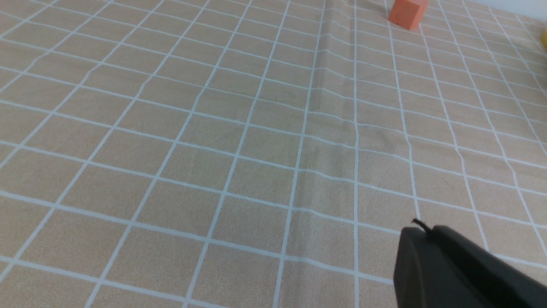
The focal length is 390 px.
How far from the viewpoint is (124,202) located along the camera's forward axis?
0.806 ft

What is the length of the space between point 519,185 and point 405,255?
28.6cm

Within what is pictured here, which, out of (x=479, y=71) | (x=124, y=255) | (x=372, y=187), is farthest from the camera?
(x=479, y=71)

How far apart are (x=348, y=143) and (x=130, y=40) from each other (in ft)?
0.78

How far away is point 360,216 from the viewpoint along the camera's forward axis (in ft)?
0.90

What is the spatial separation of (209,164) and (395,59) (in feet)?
0.96

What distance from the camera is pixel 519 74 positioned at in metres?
0.50

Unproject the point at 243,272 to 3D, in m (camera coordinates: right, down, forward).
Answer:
(-0.019, 0.066, 0.226)

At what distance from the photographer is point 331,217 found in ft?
0.88

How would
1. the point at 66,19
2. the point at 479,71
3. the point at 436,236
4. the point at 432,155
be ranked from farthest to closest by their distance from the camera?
the point at 479,71 > the point at 66,19 > the point at 432,155 > the point at 436,236

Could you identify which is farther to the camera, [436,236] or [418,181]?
[418,181]

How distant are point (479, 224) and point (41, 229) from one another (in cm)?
29.5

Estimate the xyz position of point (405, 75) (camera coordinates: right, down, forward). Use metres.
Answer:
(0.148, -0.096, 0.441)

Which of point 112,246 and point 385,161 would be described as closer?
point 112,246

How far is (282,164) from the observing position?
29.8cm

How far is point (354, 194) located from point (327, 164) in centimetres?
3.3

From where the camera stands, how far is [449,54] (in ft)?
1.65

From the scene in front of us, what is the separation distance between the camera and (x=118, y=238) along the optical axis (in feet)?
0.74

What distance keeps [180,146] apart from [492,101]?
349mm

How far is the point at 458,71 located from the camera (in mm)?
474

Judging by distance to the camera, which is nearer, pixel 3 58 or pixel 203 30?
pixel 3 58

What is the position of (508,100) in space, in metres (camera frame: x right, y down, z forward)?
(0.266, -0.067, 0.443)

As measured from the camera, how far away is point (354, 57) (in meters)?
0.45
